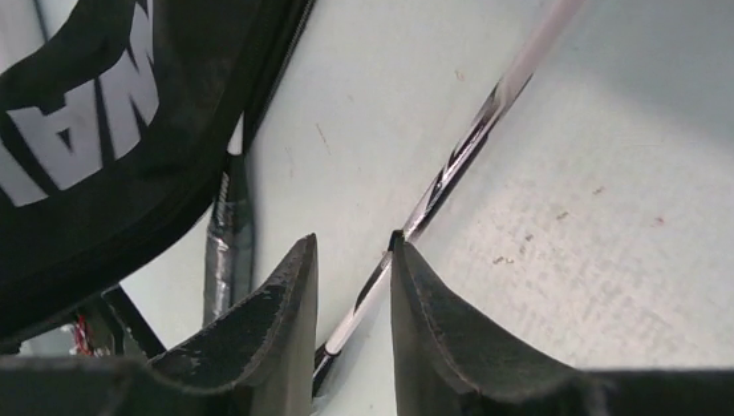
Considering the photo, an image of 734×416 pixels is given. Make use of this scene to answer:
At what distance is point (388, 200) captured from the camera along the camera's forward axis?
0.23 m

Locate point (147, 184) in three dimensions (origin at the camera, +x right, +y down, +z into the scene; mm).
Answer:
(-110, -12, 285)

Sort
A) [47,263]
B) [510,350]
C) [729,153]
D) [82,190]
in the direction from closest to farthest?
[510,350] < [729,153] < [47,263] < [82,190]

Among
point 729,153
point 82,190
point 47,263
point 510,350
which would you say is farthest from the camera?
point 82,190

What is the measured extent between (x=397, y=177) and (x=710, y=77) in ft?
0.38

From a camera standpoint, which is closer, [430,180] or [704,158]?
[704,158]

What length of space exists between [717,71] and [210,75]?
21.6cm

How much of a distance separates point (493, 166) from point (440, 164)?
0.02 metres

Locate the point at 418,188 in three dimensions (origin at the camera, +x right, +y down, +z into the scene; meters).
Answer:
(0.020, -0.008, 0.220)

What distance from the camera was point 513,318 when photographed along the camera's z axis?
20.7cm

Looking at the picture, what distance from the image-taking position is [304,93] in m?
0.25

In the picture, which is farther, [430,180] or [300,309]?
[430,180]

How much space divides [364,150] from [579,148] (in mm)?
92

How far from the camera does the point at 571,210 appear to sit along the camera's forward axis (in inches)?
7.02

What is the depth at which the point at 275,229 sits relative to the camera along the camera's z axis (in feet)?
0.99

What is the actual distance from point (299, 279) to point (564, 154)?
10.2 centimetres

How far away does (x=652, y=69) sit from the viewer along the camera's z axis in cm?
15.0

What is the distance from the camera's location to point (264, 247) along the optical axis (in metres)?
0.31

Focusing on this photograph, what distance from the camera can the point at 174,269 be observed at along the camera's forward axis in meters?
0.41

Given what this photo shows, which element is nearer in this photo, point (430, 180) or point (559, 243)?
point (559, 243)

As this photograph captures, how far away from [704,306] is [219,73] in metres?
0.22

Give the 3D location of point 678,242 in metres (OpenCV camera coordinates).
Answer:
(0.086, 0.009, 0.159)

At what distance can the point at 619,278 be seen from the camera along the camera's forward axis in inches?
6.85
